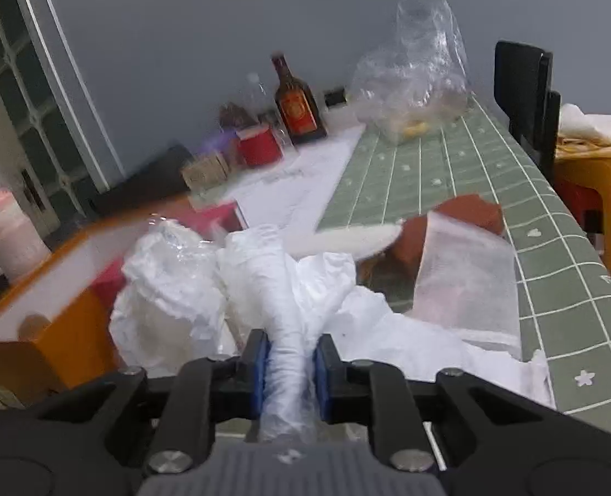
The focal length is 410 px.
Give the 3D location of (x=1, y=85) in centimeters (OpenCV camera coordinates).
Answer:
(-154.1, -82.9, 155.2)

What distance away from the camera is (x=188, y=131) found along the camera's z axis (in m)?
1.328

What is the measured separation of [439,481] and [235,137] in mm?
1080

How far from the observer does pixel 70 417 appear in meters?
0.069

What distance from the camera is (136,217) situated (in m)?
0.559

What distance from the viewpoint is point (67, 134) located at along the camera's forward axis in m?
1.585

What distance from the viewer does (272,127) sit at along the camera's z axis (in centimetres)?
114.4

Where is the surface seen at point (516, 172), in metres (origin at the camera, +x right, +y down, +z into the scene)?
(0.283, -0.101, 0.494)

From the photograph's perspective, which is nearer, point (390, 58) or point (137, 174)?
point (390, 58)

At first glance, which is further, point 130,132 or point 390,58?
point 130,132

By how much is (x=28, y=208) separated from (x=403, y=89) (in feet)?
6.524

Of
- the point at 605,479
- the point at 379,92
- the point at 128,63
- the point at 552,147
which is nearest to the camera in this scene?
the point at 605,479

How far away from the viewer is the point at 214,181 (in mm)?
1055

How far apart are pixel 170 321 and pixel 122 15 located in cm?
143.5

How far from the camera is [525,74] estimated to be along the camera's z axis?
2.048 ft

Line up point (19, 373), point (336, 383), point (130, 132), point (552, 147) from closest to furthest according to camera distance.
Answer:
1. point (336, 383)
2. point (19, 373)
3. point (552, 147)
4. point (130, 132)

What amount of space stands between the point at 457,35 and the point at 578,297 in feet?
2.729

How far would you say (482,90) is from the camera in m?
1.053

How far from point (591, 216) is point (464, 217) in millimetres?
732

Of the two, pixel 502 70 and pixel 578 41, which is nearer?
pixel 502 70

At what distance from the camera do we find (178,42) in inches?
46.09

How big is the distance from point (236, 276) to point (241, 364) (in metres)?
0.044

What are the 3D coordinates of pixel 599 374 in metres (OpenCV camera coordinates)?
(0.191, 0.082, 0.208)
